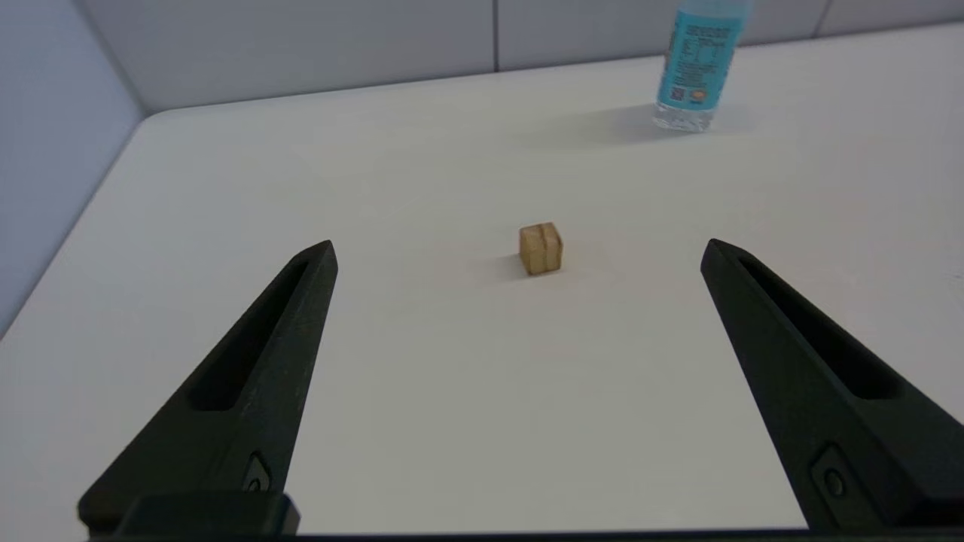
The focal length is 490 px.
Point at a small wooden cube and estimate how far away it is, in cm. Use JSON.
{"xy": [539, 248], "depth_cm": 34.2}
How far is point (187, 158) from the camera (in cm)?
47.6
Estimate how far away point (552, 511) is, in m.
0.247
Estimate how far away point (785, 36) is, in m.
0.597
